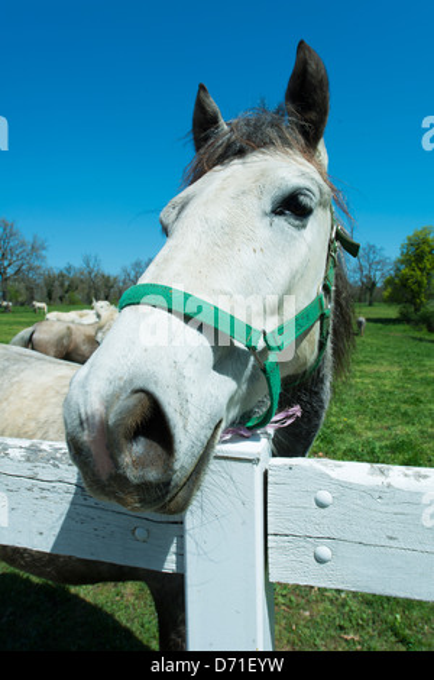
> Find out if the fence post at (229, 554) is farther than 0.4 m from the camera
yep
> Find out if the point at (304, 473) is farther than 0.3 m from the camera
yep
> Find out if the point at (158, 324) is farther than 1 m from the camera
nope
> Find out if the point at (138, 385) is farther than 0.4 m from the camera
yep
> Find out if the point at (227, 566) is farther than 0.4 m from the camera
yep
